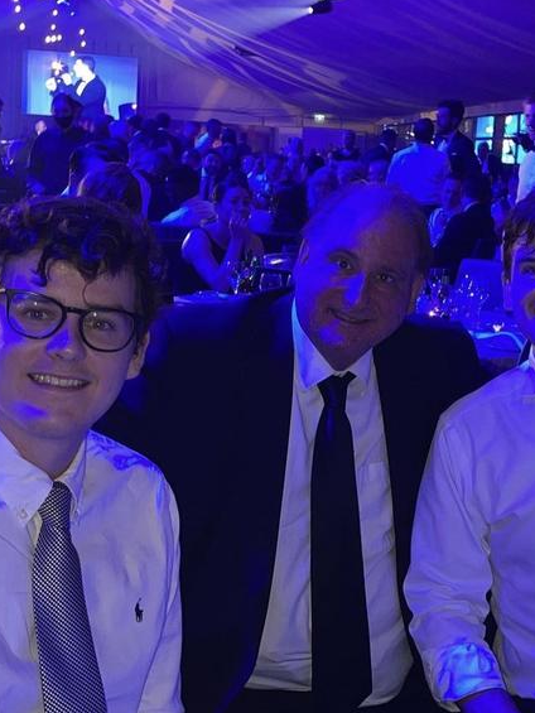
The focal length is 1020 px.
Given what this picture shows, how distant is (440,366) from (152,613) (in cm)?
84

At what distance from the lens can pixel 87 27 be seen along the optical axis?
21.9 metres

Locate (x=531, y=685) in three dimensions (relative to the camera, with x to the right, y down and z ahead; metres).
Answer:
(0.45, 0.56, 1.76)

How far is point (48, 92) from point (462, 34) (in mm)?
11588

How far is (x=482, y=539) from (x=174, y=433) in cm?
57

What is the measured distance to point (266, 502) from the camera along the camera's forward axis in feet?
5.90

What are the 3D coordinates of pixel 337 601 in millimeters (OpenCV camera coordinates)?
(122, 426, 1799)

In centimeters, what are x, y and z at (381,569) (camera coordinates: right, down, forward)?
(21, 39, 187)

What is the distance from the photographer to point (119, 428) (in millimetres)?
1862

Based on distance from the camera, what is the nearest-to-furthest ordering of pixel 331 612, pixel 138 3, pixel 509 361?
1. pixel 331 612
2. pixel 509 361
3. pixel 138 3

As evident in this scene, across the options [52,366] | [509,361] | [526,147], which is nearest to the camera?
[52,366]

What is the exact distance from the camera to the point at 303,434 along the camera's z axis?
1870mm

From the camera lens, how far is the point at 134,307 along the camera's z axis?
1.38m

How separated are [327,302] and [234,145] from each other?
881 centimetres

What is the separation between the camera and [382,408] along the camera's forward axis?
6.26ft

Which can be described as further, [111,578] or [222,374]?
[222,374]

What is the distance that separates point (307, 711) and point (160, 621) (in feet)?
1.90

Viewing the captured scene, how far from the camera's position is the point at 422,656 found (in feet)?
5.64

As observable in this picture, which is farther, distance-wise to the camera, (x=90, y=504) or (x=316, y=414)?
(x=316, y=414)

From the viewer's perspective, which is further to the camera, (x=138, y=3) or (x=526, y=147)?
(x=138, y=3)

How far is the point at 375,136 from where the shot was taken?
26081 mm

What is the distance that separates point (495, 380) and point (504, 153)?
17.7 meters

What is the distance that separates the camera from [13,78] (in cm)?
2105
